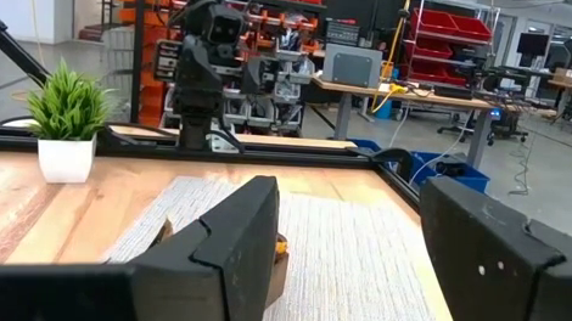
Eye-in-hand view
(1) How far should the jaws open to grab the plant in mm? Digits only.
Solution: 89
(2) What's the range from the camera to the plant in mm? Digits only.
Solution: 541
